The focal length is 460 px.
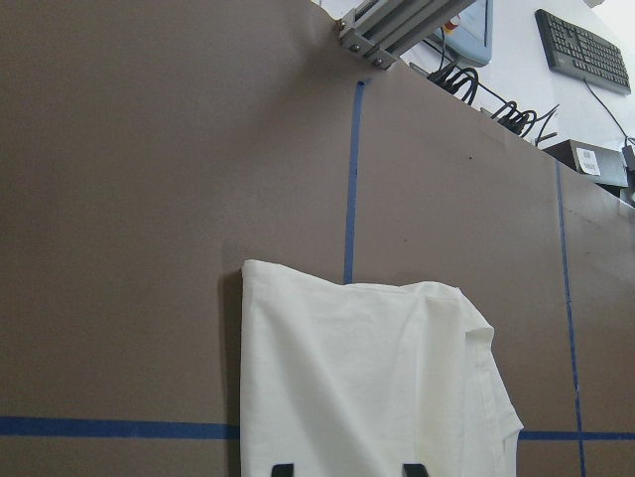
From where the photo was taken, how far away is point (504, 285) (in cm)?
56.4

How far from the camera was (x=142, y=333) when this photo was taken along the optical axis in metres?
0.305

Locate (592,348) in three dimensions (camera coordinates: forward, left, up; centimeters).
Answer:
(66.2, -39.5, -15.4)

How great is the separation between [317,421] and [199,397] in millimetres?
96

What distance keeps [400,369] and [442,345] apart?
6.7cm

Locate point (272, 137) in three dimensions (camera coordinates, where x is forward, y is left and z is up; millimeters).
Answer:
(404, 40, 91)

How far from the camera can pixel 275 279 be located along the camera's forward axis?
365mm

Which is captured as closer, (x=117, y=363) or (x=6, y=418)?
(x=6, y=418)

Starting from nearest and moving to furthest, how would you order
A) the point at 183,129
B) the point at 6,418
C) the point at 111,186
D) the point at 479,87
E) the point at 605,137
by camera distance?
the point at 6,418
the point at 111,186
the point at 183,129
the point at 479,87
the point at 605,137

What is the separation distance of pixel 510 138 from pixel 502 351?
302mm

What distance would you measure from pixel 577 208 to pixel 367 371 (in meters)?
0.521

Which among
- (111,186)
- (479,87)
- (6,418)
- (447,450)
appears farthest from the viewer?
(479,87)

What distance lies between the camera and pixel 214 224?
1.161ft

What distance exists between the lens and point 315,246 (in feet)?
1.332

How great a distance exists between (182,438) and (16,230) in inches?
6.59

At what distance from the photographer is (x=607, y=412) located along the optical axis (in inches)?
25.44

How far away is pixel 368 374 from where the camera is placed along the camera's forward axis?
1.321 ft

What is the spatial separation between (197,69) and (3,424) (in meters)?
0.280

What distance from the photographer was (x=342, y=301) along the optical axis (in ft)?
1.334

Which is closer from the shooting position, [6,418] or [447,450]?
[6,418]

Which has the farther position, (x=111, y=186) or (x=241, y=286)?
(x=241, y=286)

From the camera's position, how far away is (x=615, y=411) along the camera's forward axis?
0.662m

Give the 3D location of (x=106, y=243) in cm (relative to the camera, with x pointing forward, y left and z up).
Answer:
(30.5, 13.9, -0.2)
